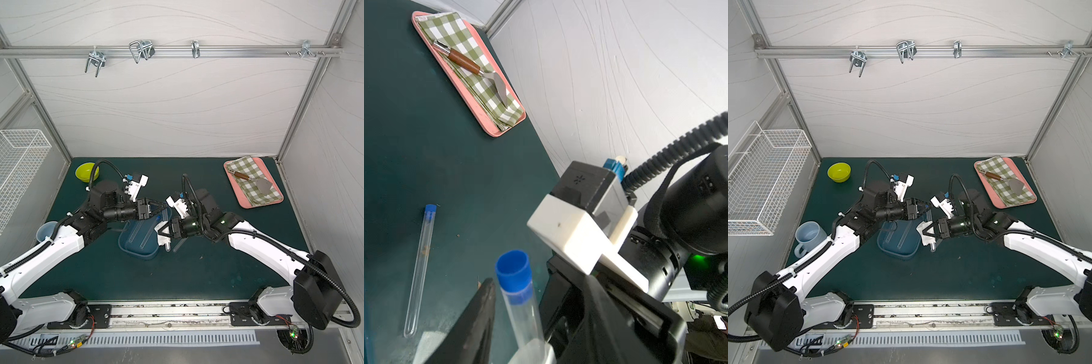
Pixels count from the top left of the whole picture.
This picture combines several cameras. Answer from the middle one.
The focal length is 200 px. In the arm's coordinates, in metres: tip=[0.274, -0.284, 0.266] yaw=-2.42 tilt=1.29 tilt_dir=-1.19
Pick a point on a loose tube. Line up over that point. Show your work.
Loose tube: pixel (420, 271)
Going straight down, the gripper lands at: (364, 322)
Error right in the picture ≈ 0.039 m
Error up in the picture ≈ 0.058 m
Picture right, in the arm's axes = (cos(yaw), sin(yaw)) = (cos(-2.42), sin(-2.42)) = (-0.751, -0.661)
Picture up, in the arm's axes = (-sin(yaw), cos(yaw)) = (0.661, -0.751)
Move = error right × picture right + error up × picture up = 0.039 × (-0.751, -0.661) + 0.058 × (0.661, -0.751) = (0.009, -0.069) m
Target = tip + move = (0.274, -0.284) + (0.009, -0.069) = (0.283, -0.353) m
Distance to move = √(0.009² + (-0.069)²) = 0.070 m
Already lined up (within 0.02 m)? 0.070 ≥ 0.02, so no
